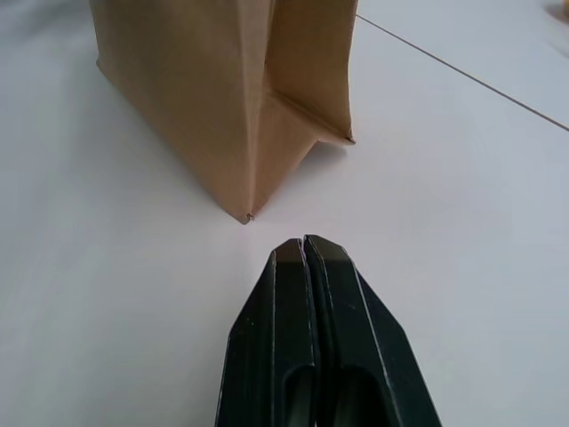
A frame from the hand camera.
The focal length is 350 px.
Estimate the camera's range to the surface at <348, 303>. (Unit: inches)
2.6
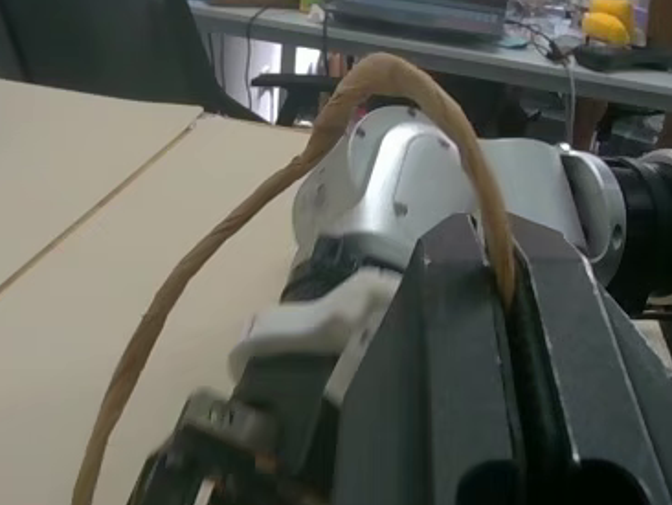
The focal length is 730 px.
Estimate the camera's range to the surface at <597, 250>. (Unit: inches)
10.9
